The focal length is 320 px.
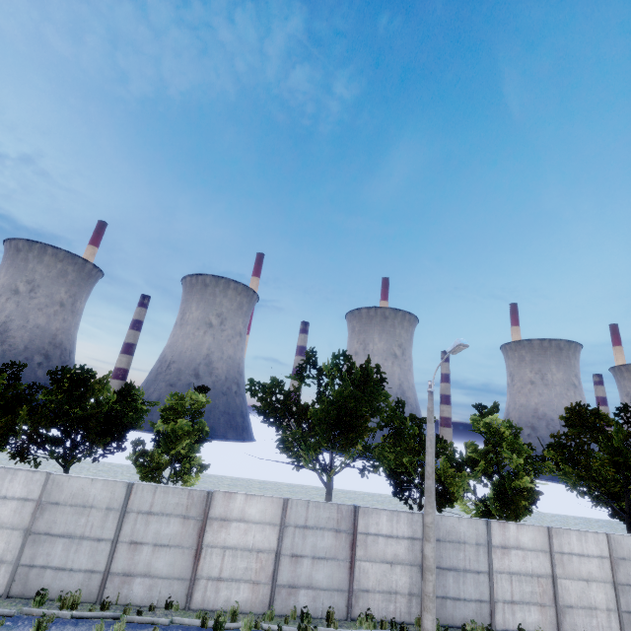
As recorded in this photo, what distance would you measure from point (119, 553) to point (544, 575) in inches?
659

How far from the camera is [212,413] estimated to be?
78.8 metres

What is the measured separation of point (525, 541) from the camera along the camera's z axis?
44.1ft

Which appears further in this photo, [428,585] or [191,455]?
[191,455]

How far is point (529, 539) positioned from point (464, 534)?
118 inches

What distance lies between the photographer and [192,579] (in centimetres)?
1117

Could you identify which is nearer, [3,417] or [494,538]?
[494,538]

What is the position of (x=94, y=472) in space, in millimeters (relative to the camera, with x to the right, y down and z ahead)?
(-20016, 14221, 28531)

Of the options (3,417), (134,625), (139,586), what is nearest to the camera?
(134,625)

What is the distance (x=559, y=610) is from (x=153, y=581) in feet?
52.1

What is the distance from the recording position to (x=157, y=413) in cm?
7475

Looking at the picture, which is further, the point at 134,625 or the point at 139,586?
the point at 139,586

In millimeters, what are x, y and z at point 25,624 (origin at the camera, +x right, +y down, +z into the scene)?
(-8549, 9100, 9289)

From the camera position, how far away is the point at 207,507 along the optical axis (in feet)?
38.8

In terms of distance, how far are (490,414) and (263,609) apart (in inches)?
553

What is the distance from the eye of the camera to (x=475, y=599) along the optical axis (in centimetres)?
1247

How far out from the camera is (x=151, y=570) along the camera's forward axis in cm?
1110

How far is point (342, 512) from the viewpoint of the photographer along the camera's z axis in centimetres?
1266

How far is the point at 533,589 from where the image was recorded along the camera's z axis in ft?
42.4

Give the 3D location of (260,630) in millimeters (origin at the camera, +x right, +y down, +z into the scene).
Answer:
(-1810, 10421, 10438)

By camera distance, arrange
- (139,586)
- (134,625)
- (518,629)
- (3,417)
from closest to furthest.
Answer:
1. (134,625)
2. (139,586)
3. (518,629)
4. (3,417)

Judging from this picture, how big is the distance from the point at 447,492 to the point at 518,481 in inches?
153

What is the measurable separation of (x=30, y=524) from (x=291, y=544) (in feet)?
30.1
